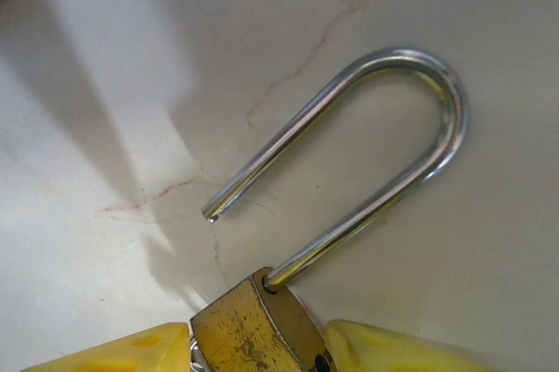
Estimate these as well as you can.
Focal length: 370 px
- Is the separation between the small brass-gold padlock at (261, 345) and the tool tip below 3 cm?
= yes
